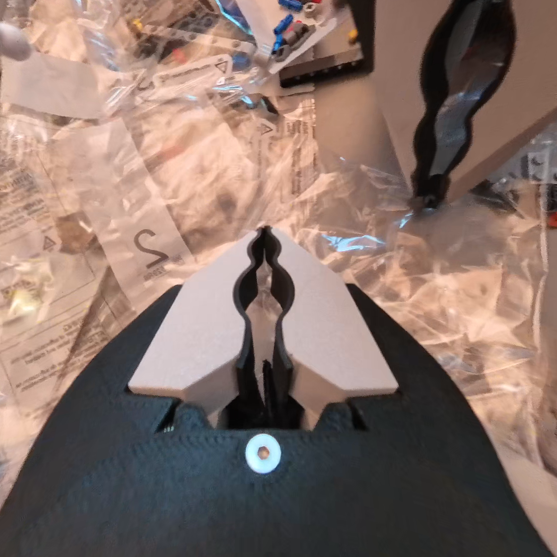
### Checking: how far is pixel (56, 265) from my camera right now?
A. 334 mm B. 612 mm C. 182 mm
C

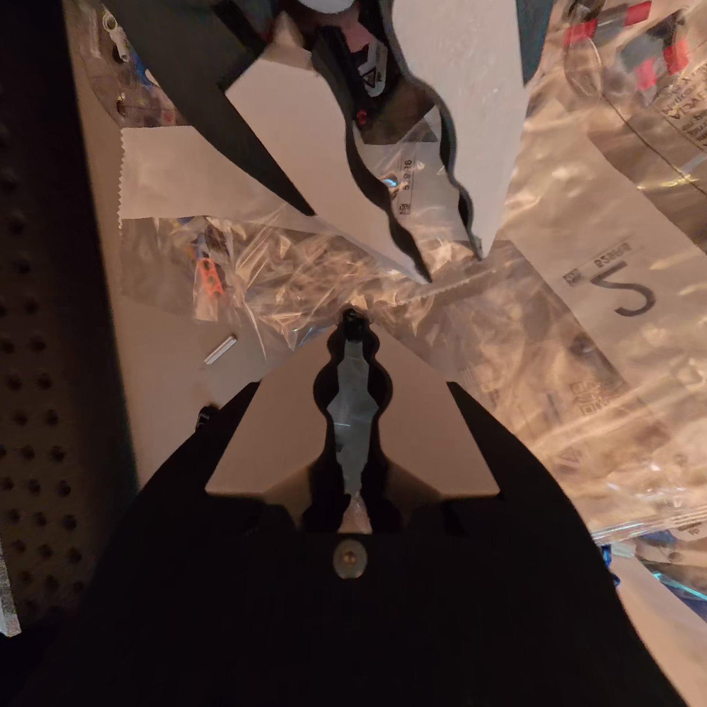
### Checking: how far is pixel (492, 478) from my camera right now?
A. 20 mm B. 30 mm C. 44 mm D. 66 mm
D

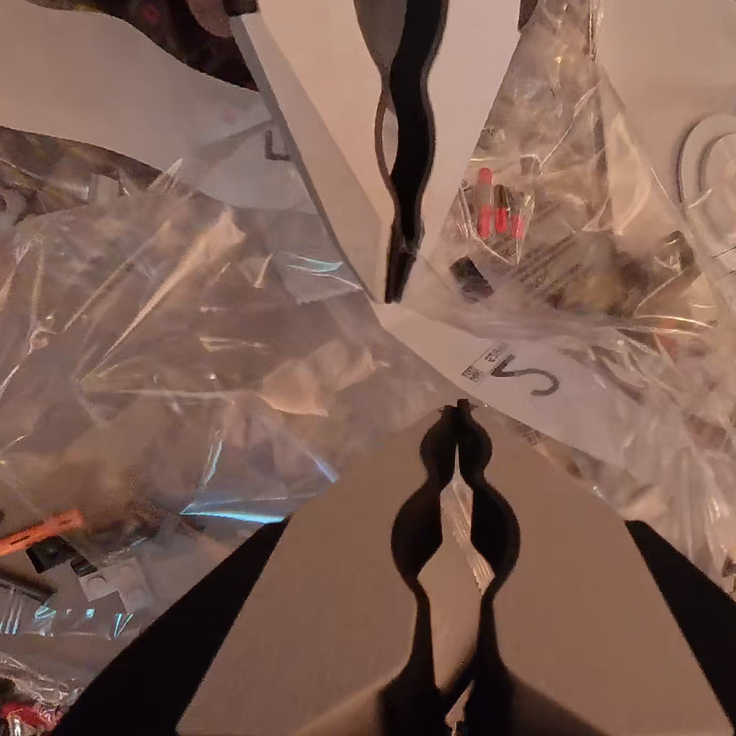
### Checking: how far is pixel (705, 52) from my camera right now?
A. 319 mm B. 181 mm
A

